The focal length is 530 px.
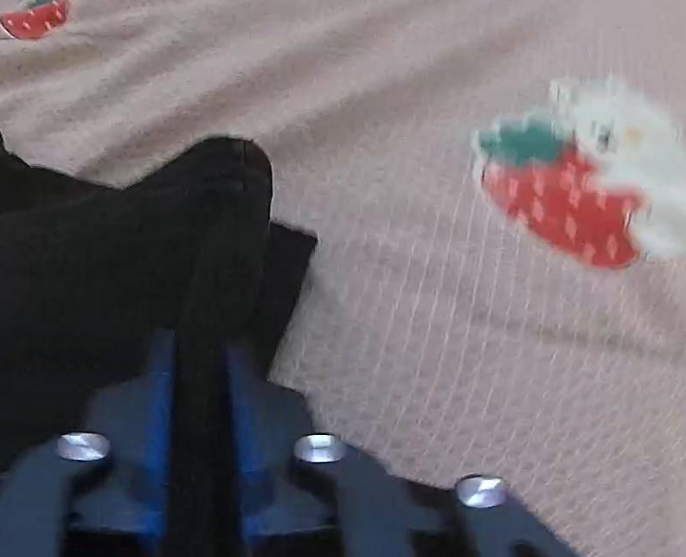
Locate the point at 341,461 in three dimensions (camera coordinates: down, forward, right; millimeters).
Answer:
(29, 82, 1)

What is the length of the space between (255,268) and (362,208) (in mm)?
48

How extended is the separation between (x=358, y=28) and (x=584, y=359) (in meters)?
0.17

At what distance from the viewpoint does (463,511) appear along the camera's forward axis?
0.07 metres

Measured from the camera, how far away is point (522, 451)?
12.6 cm

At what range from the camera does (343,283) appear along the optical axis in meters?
0.15

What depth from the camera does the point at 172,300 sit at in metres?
0.13

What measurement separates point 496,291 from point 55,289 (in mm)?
124

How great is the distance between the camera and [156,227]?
14.1 cm

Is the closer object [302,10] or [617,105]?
[617,105]

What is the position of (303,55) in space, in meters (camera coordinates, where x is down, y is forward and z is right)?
(-0.093, 0.209, -0.014)

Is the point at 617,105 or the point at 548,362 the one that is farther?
the point at 617,105

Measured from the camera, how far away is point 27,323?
0.12m

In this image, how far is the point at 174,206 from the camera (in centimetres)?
14.3

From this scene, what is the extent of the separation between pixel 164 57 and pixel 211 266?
13.3 centimetres

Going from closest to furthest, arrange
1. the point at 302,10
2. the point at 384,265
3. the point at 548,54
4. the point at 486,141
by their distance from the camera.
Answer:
the point at 384,265 → the point at 486,141 → the point at 548,54 → the point at 302,10

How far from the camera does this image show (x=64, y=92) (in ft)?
0.68

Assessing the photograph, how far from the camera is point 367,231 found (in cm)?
16.4

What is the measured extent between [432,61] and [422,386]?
0.13 meters

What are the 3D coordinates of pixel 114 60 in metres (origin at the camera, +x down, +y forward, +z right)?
(-0.103, 0.217, -0.104)

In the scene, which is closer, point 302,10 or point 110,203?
point 110,203

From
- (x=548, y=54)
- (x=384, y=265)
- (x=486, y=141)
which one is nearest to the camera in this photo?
(x=384, y=265)

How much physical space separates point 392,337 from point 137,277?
0.233ft
